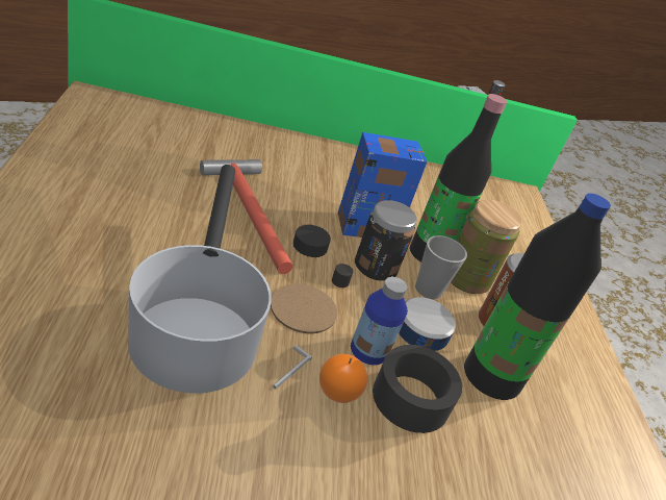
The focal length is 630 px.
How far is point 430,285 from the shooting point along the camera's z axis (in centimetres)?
100.3

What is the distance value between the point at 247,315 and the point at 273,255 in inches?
5.58

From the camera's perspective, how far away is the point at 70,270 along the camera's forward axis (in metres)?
0.87

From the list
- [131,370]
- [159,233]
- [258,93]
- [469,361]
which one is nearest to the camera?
[131,370]

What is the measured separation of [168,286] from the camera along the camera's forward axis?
853 millimetres

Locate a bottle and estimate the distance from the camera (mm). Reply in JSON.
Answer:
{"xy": [380, 322], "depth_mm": 828}

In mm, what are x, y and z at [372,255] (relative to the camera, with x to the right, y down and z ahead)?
(61, 9, 995)

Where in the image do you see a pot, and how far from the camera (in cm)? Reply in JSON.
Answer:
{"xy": [198, 308], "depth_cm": 87.2}

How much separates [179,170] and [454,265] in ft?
1.69

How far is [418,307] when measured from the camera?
3.088 ft

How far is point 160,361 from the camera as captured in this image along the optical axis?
73.7cm

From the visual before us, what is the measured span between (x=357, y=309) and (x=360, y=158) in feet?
0.84

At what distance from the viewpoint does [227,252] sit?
0.84 metres

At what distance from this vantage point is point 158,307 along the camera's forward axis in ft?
2.81

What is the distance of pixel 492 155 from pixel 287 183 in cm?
48.7

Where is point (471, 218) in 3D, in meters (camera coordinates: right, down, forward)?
(0.221, -0.050, 1.007)

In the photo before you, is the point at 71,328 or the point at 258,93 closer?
the point at 71,328

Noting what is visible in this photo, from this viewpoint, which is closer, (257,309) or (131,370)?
(131,370)

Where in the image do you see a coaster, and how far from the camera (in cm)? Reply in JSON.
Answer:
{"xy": [304, 308], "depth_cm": 92.4}

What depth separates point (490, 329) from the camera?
2.798 feet
